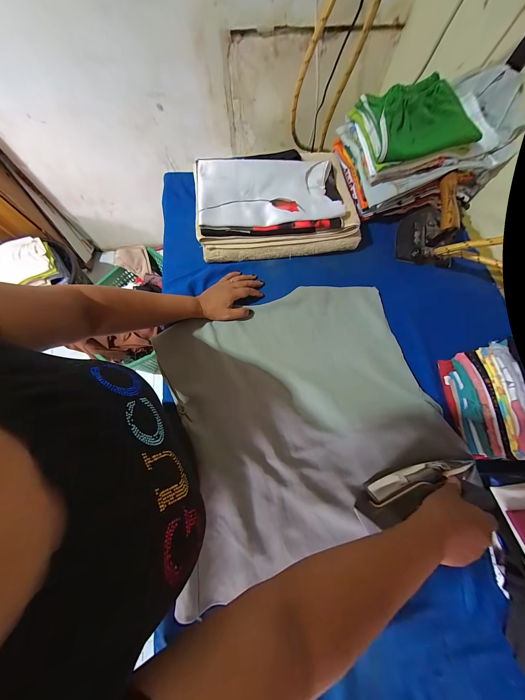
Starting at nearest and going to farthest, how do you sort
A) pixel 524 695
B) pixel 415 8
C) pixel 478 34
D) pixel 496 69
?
pixel 524 695 → pixel 496 69 → pixel 478 34 → pixel 415 8

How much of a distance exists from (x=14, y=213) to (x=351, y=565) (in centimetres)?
191.2

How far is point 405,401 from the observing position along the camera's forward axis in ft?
1.409

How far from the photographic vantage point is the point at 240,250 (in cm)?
53.3

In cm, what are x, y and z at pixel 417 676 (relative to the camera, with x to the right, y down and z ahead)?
(24.1, 50.7, 35.0)

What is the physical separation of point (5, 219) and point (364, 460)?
76.74 inches

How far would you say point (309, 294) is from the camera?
1.690ft

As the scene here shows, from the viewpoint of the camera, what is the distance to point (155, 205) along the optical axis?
1.380 meters

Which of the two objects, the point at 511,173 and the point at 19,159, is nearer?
the point at 511,173

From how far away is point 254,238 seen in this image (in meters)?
0.520

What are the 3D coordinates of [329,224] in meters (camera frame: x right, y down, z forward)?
(0.154, -0.286, 0.515)

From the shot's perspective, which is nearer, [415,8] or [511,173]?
[511,173]

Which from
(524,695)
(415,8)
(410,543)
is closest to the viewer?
(410,543)

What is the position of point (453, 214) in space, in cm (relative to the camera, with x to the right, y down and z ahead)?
(41.4, -29.3, 48.9)

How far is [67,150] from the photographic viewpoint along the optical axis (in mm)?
1115

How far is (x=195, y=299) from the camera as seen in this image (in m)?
0.477

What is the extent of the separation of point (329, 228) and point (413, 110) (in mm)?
293

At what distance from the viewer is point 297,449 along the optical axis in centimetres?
42.0

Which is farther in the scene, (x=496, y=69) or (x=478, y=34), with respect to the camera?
(x=478, y=34)

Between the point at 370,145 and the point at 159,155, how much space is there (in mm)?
1127

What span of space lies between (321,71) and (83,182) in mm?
1277

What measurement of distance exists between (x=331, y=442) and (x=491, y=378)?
0.941 feet

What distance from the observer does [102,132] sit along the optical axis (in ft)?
3.479
